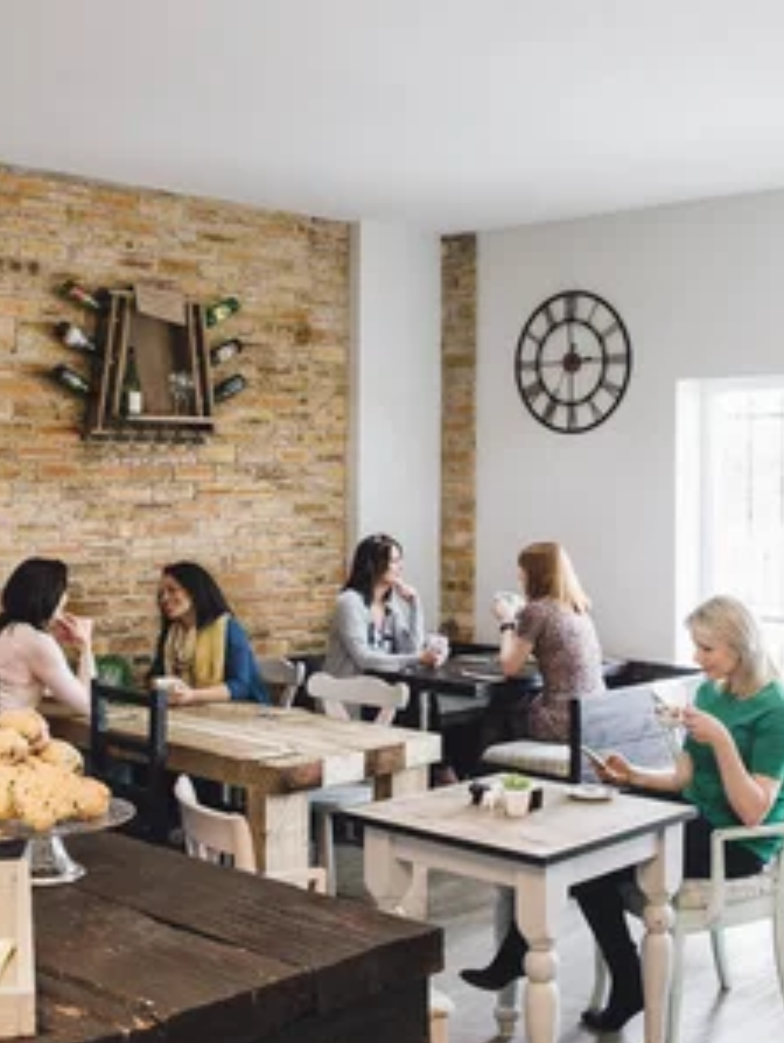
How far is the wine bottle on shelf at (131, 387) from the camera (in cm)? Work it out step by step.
Opposite edges: (134, 348), (134, 418)
True span ≈ 30.6 cm
Span in the image = 418 - 348 = 70 px
Focal length ≈ 1500 px
Distance = focal length * true span / span in the image = 1500 * 30.6 / 70 = 655.7 cm
